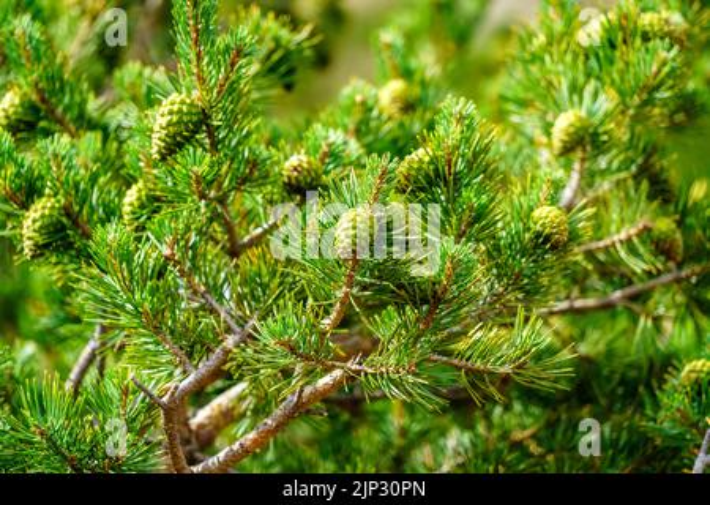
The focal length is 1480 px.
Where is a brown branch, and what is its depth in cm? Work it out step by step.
Location: (273, 423)
Edges: (196, 472), (344, 371)
Apparent span = sqrt((344 - 196)**2 + (472 - 371)**2) = 179 px
Actual span ~ 11.3 cm
Depth = focal length * actual span / apparent span = 1480 * 11.3 / 179 = 93.4 cm
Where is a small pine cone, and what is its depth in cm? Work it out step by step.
Location: (175, 125)
Edges: (158, 160), (190, 97)
Apparent span = sqrt((190 - 158)**2 + (160 - 97)**2) = 71 px
Actual span ~ 4.4 cm
Depth = focal length * actual span / apparent span = 1480 * 4.4 / 71 = 91.7 cm
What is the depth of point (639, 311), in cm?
115.3
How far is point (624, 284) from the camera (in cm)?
114.3
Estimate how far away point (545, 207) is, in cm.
95.0
